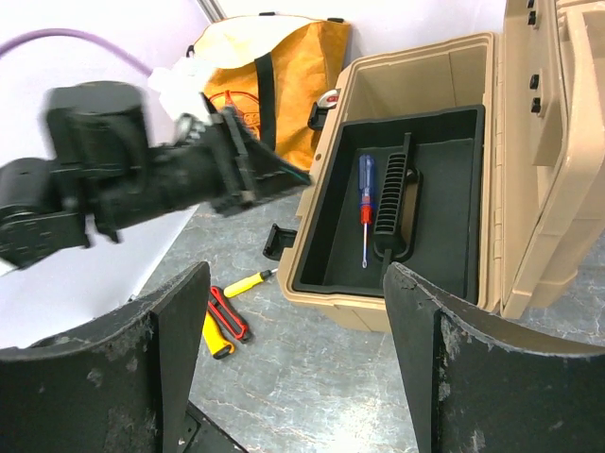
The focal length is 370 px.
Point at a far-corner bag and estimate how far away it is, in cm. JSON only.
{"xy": [278, 61], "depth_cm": 68.6}
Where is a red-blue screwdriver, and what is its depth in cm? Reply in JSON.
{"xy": [366, 162], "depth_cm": 54.7}
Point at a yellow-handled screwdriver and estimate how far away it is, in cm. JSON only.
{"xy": [259, 277], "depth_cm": 68.6}
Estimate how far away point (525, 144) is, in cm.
40.1
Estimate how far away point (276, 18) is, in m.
0.741
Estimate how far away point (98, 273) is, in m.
0.821
